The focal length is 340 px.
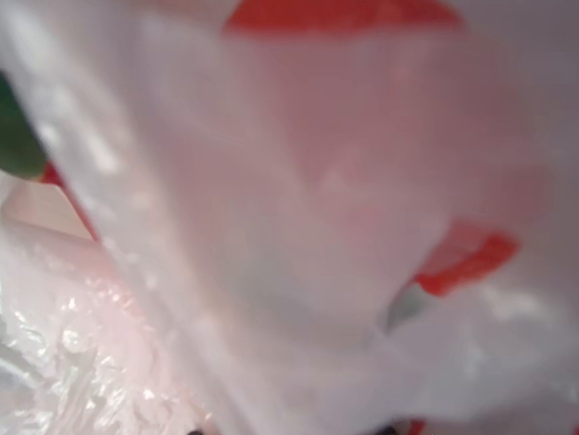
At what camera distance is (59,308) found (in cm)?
10.3

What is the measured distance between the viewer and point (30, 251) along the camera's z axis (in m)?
0.098

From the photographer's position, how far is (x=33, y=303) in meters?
0.102

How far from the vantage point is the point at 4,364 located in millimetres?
105

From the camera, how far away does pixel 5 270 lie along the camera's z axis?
3.92 inches

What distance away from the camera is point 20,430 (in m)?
0.104

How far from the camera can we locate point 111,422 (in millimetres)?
105
